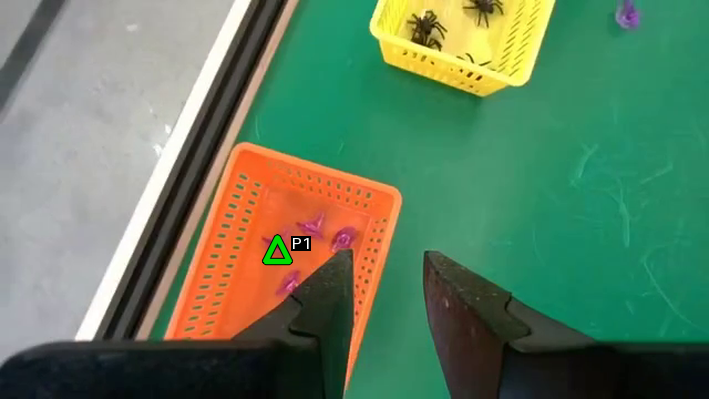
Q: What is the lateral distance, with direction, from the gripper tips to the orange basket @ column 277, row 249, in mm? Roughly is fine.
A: 71 mm left
